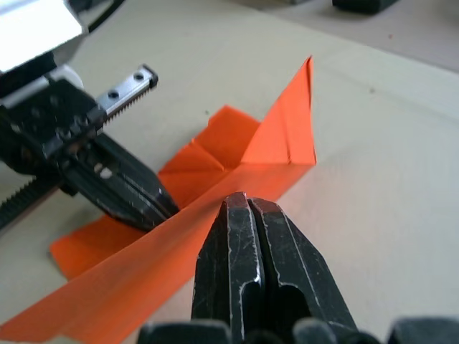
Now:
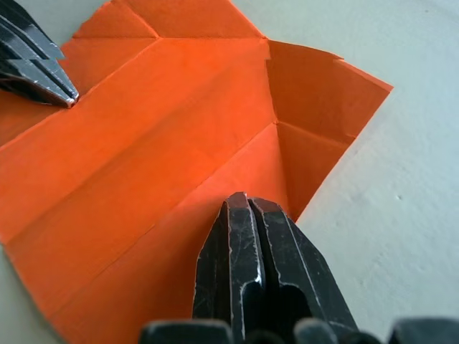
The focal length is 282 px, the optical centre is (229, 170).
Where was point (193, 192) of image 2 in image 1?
hidden
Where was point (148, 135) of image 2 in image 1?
hidden
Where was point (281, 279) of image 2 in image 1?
on the gripper
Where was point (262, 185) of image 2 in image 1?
hidden
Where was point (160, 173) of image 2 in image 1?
hidden
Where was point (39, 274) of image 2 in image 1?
out of view
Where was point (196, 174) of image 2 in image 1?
hidden
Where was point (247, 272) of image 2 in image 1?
on the gripper
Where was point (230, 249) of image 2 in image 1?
on the gripper
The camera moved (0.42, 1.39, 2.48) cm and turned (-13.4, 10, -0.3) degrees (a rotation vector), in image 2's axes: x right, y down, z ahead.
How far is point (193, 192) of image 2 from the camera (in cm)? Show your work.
In image 1: hidden, so can't triangulate
Estimated depth ≈ 10.6 cm
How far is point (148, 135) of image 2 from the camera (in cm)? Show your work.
In image 1: hidden, so can't triangulate
Estimated depth ≈ 11.7 cm
